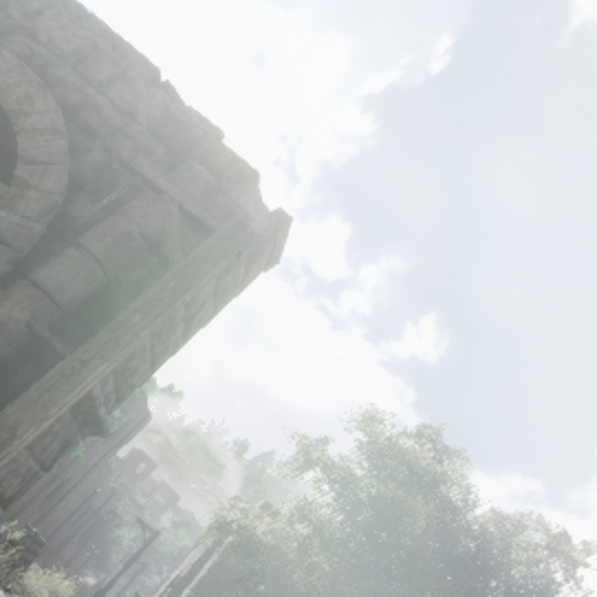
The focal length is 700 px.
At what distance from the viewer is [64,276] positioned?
30.1 feet

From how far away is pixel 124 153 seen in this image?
10260 millimetres

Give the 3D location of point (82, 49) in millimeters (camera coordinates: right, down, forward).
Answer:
(-2970, -3642, 10822)

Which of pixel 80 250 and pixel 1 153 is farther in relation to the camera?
pixel 1 153

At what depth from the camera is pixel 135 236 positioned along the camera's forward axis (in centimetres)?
957

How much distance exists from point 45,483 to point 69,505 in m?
8.28

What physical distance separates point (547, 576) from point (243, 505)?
7.72 metres

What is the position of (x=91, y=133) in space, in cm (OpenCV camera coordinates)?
(-268, -231, 1031)

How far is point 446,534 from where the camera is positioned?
15.4 meters

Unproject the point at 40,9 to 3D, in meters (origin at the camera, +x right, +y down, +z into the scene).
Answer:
(-3.59, -4.25, 10.98)

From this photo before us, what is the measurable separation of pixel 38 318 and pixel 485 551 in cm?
1236

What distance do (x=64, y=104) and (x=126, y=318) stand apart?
4.50 metres

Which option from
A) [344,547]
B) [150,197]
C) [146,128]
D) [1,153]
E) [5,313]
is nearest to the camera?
[5,313]

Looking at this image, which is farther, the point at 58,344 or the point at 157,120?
the point at 157,120

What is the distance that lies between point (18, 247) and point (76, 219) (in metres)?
0.74

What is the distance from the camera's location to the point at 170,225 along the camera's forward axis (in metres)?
7.85

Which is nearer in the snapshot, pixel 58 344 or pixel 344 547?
pixel 58 344

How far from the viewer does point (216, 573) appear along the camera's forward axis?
24036mm

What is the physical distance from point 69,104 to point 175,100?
1.42 metres

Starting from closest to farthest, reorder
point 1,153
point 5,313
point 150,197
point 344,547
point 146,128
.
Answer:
point 5,313
point 150,197
point 146,128
point 1,153
point 344,547

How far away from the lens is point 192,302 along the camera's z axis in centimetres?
1061

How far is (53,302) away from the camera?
9.32 meters

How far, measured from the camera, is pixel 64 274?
9167 mm
